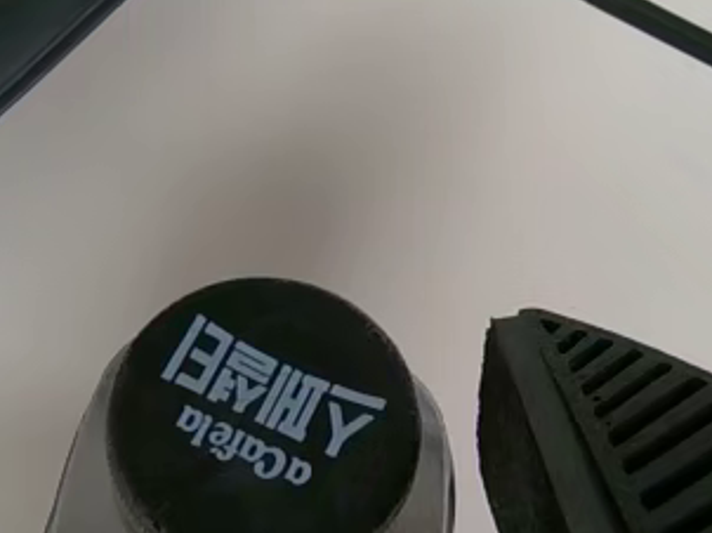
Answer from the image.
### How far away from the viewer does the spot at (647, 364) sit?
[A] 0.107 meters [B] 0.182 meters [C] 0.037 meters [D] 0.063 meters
A

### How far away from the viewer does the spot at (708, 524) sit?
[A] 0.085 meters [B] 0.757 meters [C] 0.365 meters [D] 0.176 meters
A

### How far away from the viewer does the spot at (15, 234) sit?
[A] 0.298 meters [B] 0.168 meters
A

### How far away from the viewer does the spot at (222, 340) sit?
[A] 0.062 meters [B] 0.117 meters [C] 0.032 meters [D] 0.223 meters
B

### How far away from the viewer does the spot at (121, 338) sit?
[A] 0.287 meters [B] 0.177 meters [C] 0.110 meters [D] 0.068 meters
A

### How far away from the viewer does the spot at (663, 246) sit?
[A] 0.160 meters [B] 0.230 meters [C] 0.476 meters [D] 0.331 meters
D

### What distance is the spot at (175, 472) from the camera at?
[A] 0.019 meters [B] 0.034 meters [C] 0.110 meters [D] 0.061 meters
C

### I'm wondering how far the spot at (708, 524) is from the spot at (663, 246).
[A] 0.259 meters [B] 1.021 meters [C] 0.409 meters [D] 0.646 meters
A

